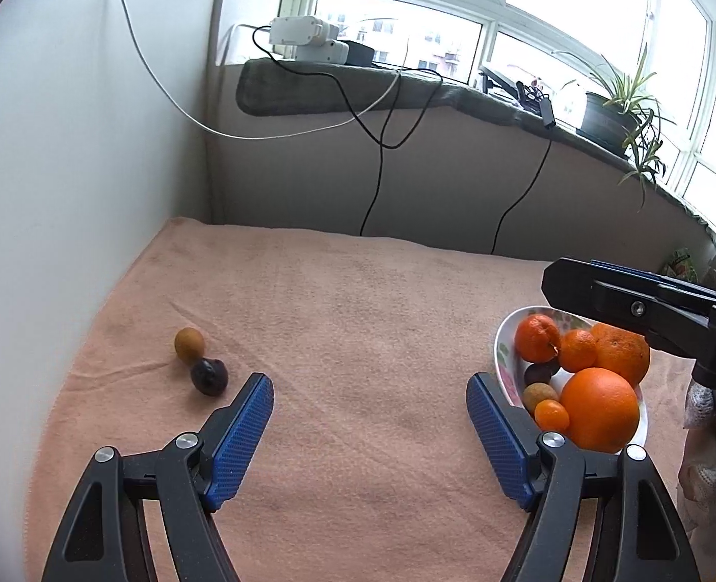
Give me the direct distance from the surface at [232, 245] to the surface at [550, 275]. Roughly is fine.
31 cm.
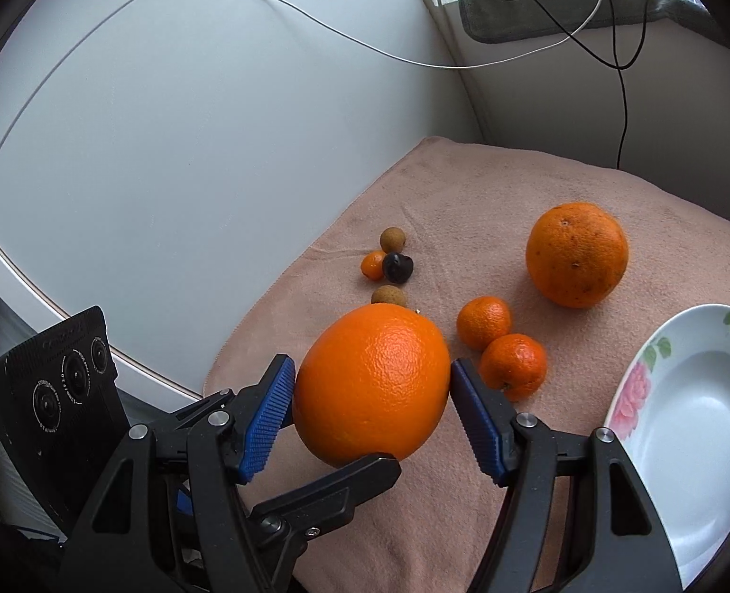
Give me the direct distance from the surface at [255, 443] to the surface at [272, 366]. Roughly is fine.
4 cm.
